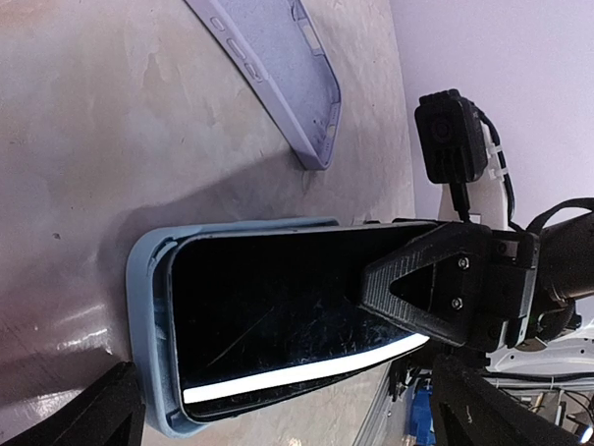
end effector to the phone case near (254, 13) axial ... 11.9 cm
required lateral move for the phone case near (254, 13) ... left
